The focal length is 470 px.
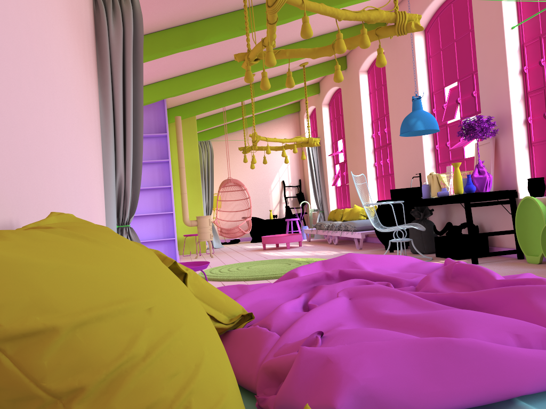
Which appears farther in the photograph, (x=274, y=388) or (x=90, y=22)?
(x=90, y=22)

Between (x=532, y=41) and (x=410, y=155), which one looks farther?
(x=410, y=155)

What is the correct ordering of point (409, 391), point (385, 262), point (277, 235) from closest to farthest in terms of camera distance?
point (409, 391), point (385, 262), point (277, 235)

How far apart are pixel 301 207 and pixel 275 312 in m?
12.7

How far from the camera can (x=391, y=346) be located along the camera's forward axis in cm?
115

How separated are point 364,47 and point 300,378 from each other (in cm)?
369

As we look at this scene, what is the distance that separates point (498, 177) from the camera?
586 centimetres

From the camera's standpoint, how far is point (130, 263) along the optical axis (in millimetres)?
1041

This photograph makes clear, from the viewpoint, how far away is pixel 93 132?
3.47 meters

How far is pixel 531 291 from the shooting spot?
152cm

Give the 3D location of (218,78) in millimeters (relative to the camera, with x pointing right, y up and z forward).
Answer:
(-901, 2198, 7868)

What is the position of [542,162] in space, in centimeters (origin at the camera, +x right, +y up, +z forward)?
(310, 55, 544)

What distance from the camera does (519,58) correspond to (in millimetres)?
5606

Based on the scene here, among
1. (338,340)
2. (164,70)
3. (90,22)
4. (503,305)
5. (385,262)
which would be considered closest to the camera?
(338,340)

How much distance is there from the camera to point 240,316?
172 centimetres

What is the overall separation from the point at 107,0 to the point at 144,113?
186 inches

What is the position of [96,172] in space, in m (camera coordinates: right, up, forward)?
(-1.29, 0.27, 3.45)

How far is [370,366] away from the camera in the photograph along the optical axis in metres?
1.10

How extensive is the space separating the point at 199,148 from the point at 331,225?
4.27 metres

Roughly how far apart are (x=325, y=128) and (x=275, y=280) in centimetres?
773

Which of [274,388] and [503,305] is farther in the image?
[503,305]

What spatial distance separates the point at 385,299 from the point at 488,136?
464 centimetres

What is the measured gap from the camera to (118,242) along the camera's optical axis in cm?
115
